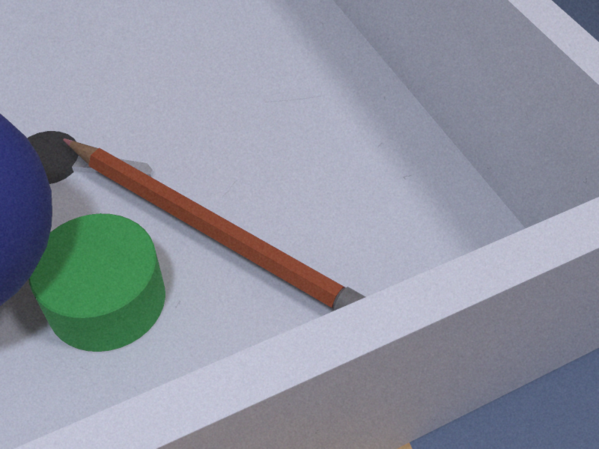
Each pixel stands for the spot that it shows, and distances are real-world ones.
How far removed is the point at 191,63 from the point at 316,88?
55mm

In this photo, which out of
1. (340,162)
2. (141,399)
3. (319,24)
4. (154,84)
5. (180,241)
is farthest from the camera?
(319,24)

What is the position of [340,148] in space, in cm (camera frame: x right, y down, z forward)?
(1.6, -3.0, 29.1)

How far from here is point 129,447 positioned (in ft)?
0.477

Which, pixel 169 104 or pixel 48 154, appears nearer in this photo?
pixel 48 154

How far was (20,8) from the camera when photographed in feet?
1.125

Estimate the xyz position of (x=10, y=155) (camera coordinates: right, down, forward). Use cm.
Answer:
(-7.7, -1.8, 20.0)

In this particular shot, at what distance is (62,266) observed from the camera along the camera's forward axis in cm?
23.0

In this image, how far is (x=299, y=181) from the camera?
11.06 inches

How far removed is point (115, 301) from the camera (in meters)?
0.223

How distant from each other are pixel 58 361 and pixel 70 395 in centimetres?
1.3

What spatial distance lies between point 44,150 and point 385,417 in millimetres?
169

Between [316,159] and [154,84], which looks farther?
[154,84]

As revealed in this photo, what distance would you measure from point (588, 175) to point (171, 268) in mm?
138

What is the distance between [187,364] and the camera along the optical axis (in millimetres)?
235

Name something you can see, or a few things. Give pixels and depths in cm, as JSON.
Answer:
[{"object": "pencil", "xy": [218, 227], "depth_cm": 25.4}]

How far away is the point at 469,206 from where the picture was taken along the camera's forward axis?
0.274 meters

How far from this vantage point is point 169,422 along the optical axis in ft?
0.487
